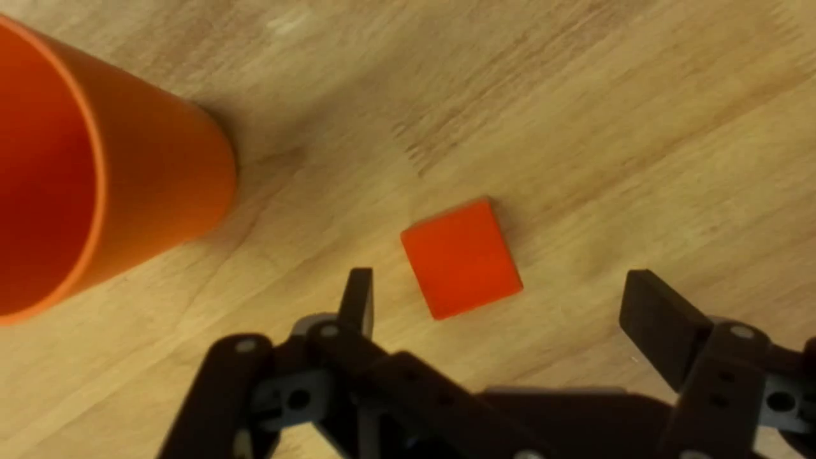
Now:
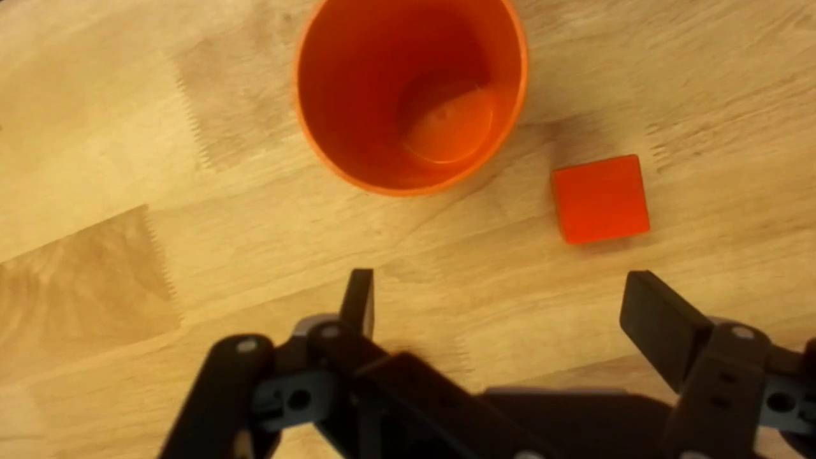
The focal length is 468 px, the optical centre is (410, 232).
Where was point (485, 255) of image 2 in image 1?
[271, 315]
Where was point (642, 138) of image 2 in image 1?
[391, 142]
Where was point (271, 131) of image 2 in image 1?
hidden
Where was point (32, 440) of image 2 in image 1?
out of view
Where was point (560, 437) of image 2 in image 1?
on the gripper
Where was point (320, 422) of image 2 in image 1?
on the gripper
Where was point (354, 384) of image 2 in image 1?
on the gripper
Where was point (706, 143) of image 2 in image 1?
[460, 131]
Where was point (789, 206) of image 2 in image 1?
[565, 179]
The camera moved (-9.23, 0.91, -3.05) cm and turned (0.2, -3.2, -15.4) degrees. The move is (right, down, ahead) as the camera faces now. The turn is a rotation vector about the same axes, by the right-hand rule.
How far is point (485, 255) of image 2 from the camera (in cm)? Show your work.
In image 1: (271, 315)
Lens distortion: small
Without the rotation = (271, 315) rotated by (-0.2, 3.2, 15.4) degrees = (282, 280)
Parallax in x = 282 - 485 = -203 px
Pixels from centre = 282 - 410 = -128 px
Depth = (focal length × move right - pixels from centre × move ahead) / parallax = (468 × (-9.23) - (-128) × (-3.05)) / (-203) = (-4319.64 - 390.4) / (-203) = -4710.04 / (-203) = 23.2 cm
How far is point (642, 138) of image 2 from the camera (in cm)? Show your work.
In image 1: (391, 142)
Lens distortion: small
Without the rotation = (391, 142) rotated by (-0.2, 3.2, 15.4) degrees = (441, 145)
Parallax in x = 441 - 642 = -201 px
Pixels from centre = 441 - 410 = 31 px
Depth = (focal length × move right - pixels from centre × move ahead) / parallax = (468 × (-9.23) - 31 × (-3.05)) / (-201) = (-4319.64 - (-94.55)) / (-201) = -4225.09 / (-201) = 21.0 cm
